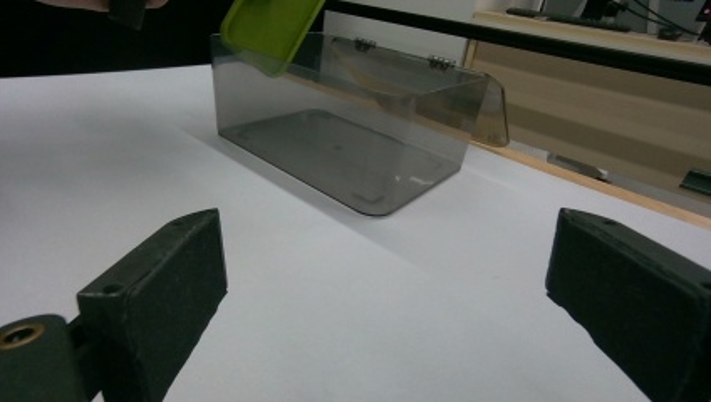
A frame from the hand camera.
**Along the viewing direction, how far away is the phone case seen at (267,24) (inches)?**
14.1in.

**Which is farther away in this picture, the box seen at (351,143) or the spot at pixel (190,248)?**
The box seen at (351,143).

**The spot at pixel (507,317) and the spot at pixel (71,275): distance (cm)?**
24.9cm.

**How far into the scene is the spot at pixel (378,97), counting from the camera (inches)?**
9.5in.

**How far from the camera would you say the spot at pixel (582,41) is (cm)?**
116.5cm.

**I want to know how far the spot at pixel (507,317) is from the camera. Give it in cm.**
21.4cm.

